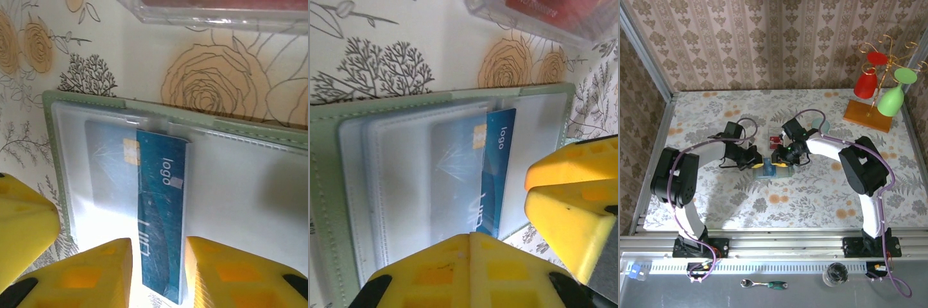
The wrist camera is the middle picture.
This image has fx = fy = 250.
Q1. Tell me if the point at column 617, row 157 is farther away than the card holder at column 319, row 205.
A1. yes

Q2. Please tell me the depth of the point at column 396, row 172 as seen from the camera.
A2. 9.9cm

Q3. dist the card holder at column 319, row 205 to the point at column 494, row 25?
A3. 10.1cm

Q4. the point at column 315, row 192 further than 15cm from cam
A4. no

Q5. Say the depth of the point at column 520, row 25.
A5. 11.9cm

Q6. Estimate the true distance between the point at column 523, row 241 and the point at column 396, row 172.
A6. 14.9cm

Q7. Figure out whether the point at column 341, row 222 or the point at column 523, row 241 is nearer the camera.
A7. the point at column 341, row 222

